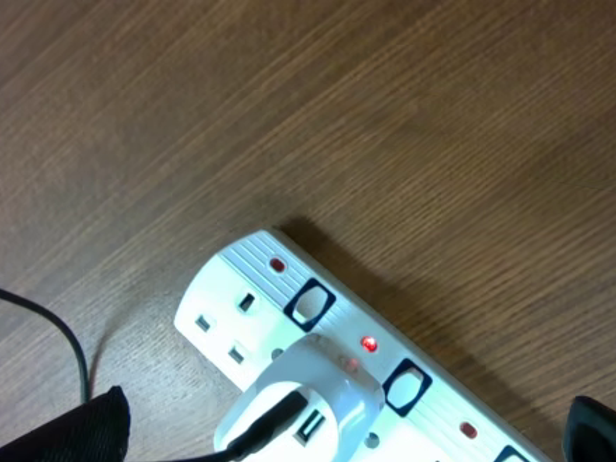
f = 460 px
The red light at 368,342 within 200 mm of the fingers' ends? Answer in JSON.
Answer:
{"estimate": true}
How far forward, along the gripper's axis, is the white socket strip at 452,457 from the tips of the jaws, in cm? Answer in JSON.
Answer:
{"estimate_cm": 6.3}
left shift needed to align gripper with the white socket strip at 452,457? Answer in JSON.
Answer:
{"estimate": false}
